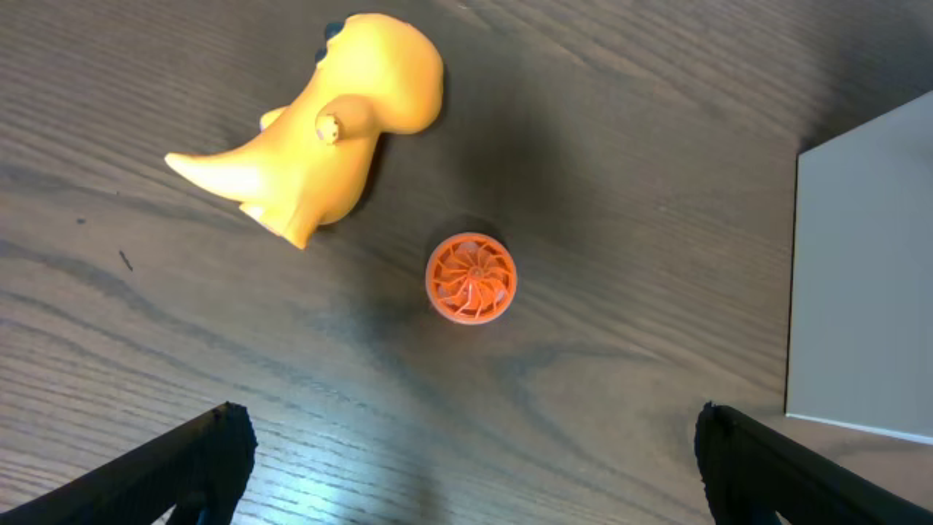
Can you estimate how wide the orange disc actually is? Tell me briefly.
Approximately 5.1 centimeters.
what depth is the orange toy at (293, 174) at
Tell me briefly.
22.4 centimeters from the camera.
